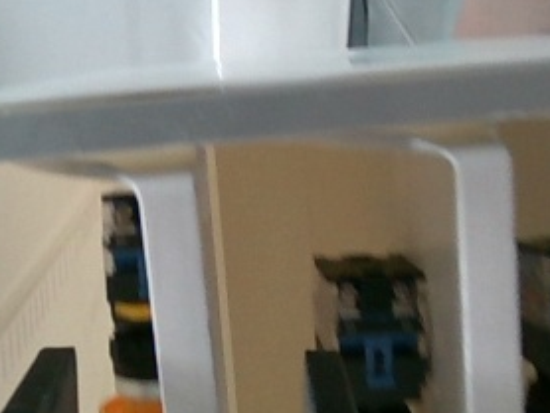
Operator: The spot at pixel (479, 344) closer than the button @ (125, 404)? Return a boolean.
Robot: true
